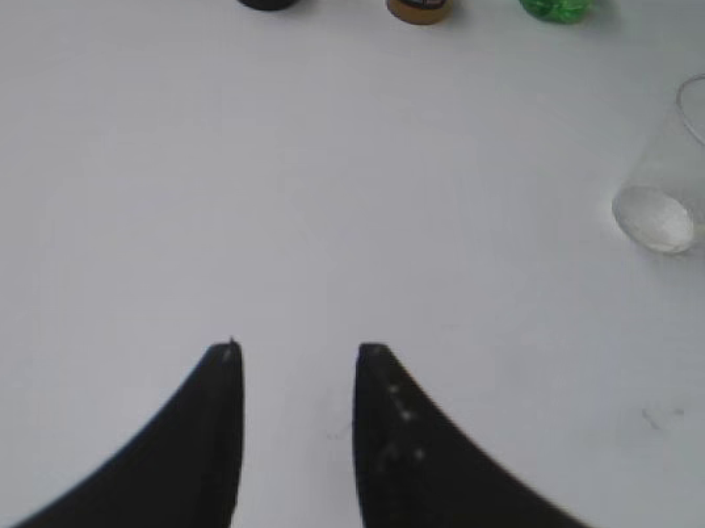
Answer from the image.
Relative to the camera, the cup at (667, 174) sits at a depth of 38.9 cm.
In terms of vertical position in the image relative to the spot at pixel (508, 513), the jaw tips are further up.
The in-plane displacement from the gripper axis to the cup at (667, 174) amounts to 22.3 cm to the right and 3.7 cm down.
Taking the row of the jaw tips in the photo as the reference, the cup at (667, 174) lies above it.
